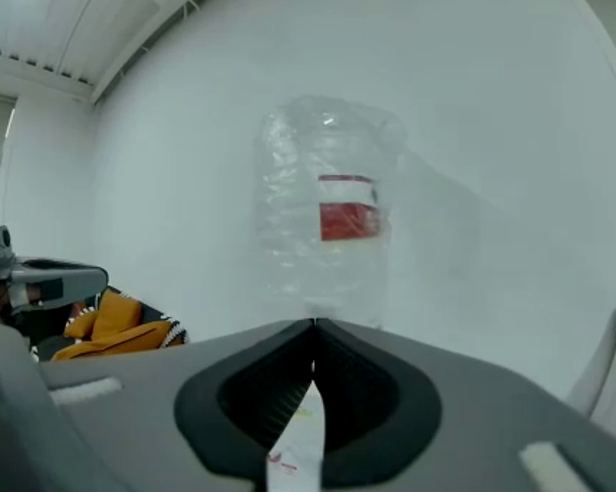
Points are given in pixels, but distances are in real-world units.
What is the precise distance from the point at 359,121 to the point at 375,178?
136 millimetres

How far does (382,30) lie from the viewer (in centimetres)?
57.7

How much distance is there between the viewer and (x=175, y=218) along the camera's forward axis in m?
1.062

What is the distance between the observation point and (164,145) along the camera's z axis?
44.65 inches

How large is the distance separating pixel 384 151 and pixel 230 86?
3.089ft

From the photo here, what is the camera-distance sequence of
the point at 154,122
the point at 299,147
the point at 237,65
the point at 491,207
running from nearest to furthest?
the point at 299,147, the point at 491,207, the point at 237,65, the point at 154,122

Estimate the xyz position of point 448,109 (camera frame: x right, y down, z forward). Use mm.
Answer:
(445, -418, 521)

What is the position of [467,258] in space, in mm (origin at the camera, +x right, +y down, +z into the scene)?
(448, 48, 531)

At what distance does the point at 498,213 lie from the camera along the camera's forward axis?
0.485 metres

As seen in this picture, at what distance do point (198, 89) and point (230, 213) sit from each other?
2.765 feet

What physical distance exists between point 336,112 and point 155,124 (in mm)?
1490

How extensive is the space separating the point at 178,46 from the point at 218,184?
57.18 inches

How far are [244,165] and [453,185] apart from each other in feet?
2.568

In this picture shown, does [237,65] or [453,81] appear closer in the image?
[453,81]

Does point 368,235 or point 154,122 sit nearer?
point 368,235

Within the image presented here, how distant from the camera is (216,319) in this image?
3.128ft

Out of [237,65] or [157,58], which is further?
[157,58]

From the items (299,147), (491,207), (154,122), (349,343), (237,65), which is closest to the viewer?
(349,343)

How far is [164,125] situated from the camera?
1.145m

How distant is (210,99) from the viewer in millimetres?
960

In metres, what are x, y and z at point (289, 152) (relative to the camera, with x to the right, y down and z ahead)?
(-0.039, -0.185, 0.405)

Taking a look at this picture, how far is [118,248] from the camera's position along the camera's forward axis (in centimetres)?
141.4

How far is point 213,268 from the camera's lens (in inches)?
37.27
